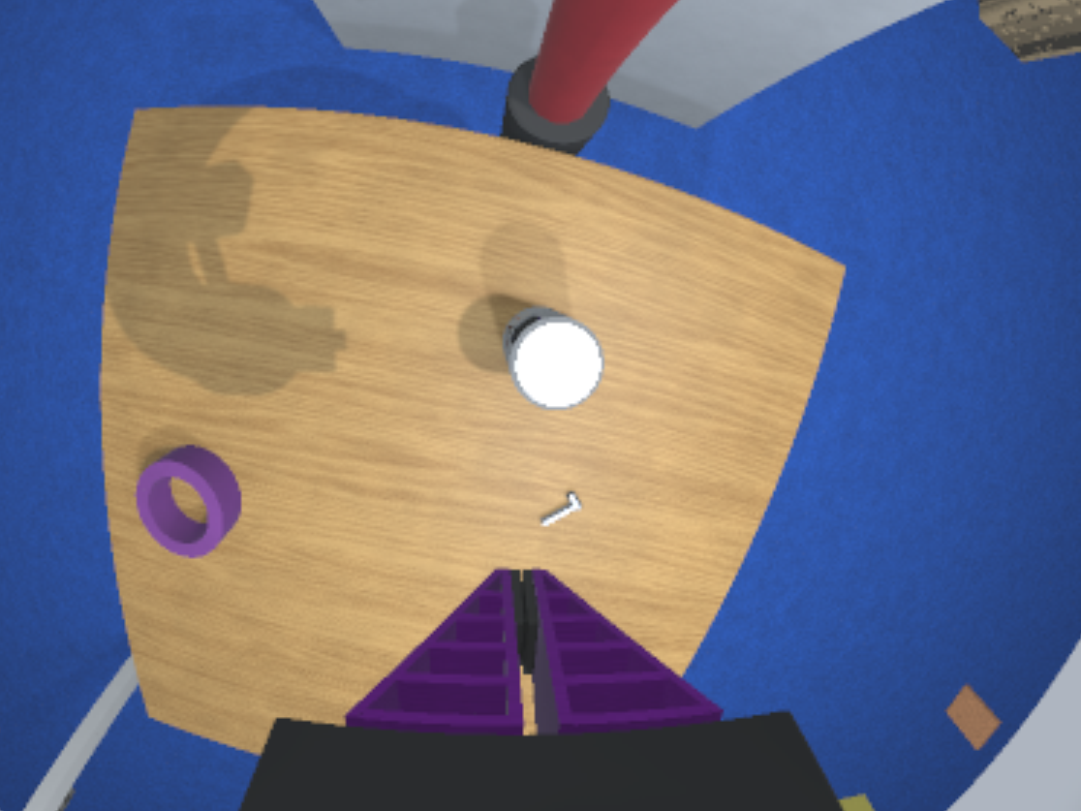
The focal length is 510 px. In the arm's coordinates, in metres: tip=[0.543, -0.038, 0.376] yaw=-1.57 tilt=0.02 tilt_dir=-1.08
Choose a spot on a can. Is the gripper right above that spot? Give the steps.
Can: pixel (553, 358)
Spot straight below the gripper: (490, 362)
Offset right in the image ≈ 0.039 m
Offset up in the image ≈ 0.024 m
Image right, in the arm's axes = (cos(yaw), sin(yaw)) = (cos(-1.57), sin(-1.57)) = (0.001, -1.000)
Image up, in the arm's axes = (-sin(yaw), cos(yaw)) = (1.000, 0.001)
Move = offset right × image right + offset up × image up = 0.039 × (0.001, -1.000) + 0.024 × (1.000, 0.001) = (0.024, -0.039) m
New position = tip + move = (0.543, -0.038) + (0.024, -0.039) = (0.567, -0.077) m
Distance to move = √(0.024² + (-0.039)²) = 0.046 m
Lined up (within 0.02 m)? 0.046 ≥ 0.02, so no
